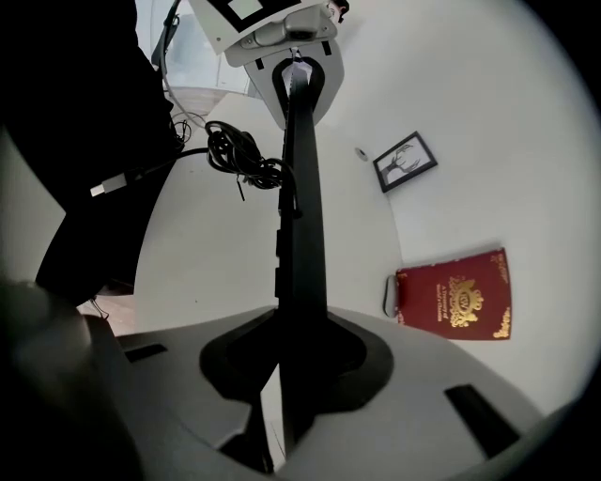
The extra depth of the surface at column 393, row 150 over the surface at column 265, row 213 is 18.2 cm.
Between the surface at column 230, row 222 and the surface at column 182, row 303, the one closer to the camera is the surface at column 182, row 303.
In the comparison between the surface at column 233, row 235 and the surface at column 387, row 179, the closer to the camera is the surface at column 233, row 235.
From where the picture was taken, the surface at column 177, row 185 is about 18.1 cm away.
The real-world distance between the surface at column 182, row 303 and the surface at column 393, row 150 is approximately 70.4 cm.
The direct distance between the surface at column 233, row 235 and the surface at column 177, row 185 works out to 13.0 cm.
